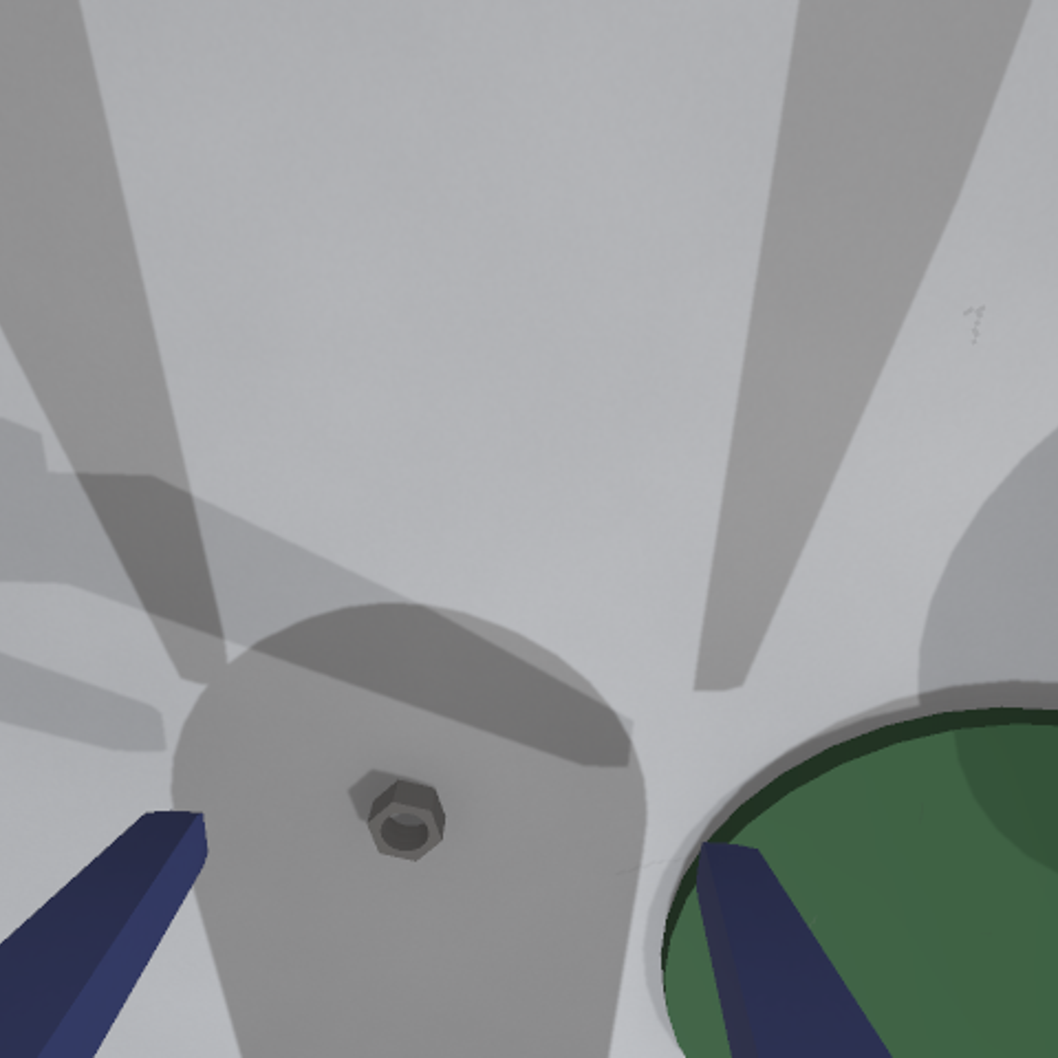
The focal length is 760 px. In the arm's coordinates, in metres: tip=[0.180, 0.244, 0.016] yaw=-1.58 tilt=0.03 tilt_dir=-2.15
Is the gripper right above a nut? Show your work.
Nut: at (402, 834)
Where the gripper would land: (461, 767)
Offset right in the picture ≈ -0.009 m
Offset up in the picture ≈ -0.011 m
Picture right, in the arm's axes = (cos(yaw), sin(yaw)) = (cos(-1.58), sin(-1.58)) = (-0.009, -1.000)
Picture up, in the arm's axes = (-sin(yaw), cos(yaw)) = (1.000, -0.009)
Move = offset right · picture right + offset up · picture up = -0.009 · (-0.009, -1.000) + (-0.011) · (1.000, -0.009) = (-0.011, 0.009) m
New position = tip + move = (0.180, 0.244) + (-0.011, 0.009) = (0.169, 0.253) m
Length of the move = √((-0.011)² + 0.009²) = 0.014 m
Lined up (within 0.02 m)? 0.014 < 0.02, so yes
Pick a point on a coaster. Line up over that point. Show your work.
Coaster: at (992, 889)
Where the gripper would land: (461, 767)
Offset right in the picture ≈ 0.079 m
Offset up in the picture ≈ -0.015 m
Picture right, in the arm's axes = (cos(yaw), sin(yaw)) = (cos(-1.58), sin(-1.58)) = (-0.009, -1.000)
Picture up, in the arm's axes = (-sin(yaw), cos(yaw)) = (1.000, -0.009)
Move = offset right · picture right + offset up · picture up = 0.079 · (-0.009, -1.000) + (-0.015) · (1.000, -0.009) = (-0.016, -0.079) m
New position = tip + move = (0.180, 0.244) + (-0.016, -0.079) = (0.164, 0.165) m
Length of the move = √((-0.016)² + (-0.079)²) = 0.081 m
Already lined up (within 0.02 m)? 0.081 ≥ 0.02, so no
